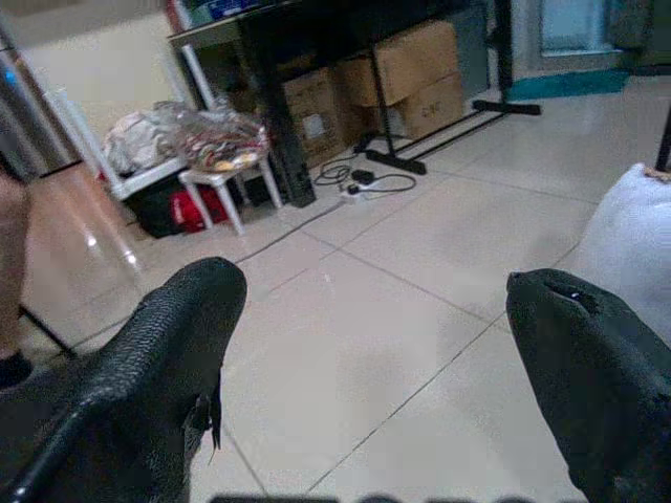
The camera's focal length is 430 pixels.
far object the point at (549,301) vs the point at (652,254): The point at (652,254).
distance camera to the point at (211,269): 93 millimeters.
the point at (545,311) z-depth: 83 millimeters.
